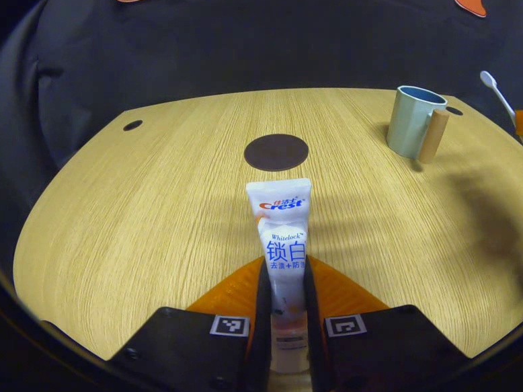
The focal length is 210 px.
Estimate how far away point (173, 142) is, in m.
0.337
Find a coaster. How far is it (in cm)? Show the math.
Position in the image: (276, 151)
Edges: (244, 152), (308, 152)
Size in the image = 308 - 244 = 64 px
Actual size ≈ 9.0 cm
Distance from the camera = focal length * actual size / size in the image = 210 * 9.0 / 64 = 29.5 cm
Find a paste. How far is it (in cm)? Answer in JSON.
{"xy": [282, 223], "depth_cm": 13.7}
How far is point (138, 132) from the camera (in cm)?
38.3
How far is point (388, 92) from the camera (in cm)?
50.2
